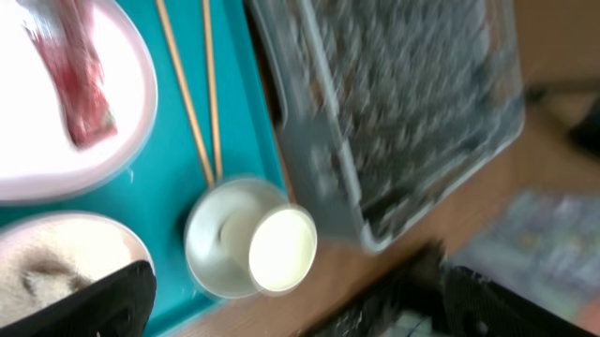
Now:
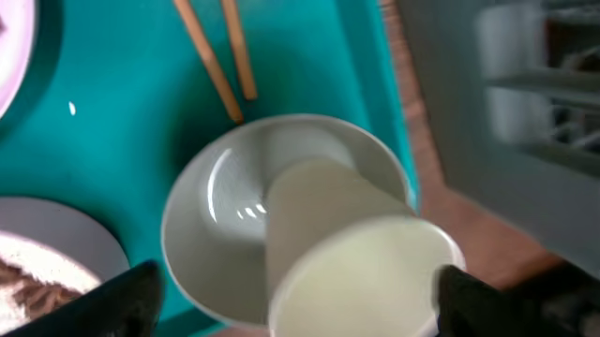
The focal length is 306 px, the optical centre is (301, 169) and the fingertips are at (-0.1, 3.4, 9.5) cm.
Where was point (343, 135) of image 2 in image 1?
[254, 191]
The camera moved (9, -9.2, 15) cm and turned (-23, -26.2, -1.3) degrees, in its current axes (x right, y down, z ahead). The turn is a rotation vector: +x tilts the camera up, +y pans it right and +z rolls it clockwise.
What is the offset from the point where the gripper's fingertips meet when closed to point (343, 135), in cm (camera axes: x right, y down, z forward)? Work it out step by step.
Same point in image 1: (254, 191)
Lens distortion: small
Corrected for the turn = (254, 191) rotated by (23, 26.2, 1.3) degrees = (402, 61)
Shift in y = 61 - 135 = -74 px
Pixels from centre = 61 - 169 = -108 px
Depth = (focal length * move down - pixels from centre * move ahead) / shift = (306 * (-9.2) - (-108) * 15) / (-74) = (-2815.2 - (-1620)) / (-74) = -1195.2 / (-74) = 16.2 cm
Right of the camera = (x - centre x) * depth / focal length = (343 - 301) * 16.2 / 306 = 2.2 cm
Down from the camera = (y - centre y) * depth / focal length = (135 - 169) * 16.2 / 306 = -1.8 cm
From the fingertips = (right, down, depth) - fingertips = (2.2, -1.8, 16.2) - (-0.1, 3.4, 9.5) = (2.3, -5.2, 6.7) cm
Would the fingertips close on that exact spot? no
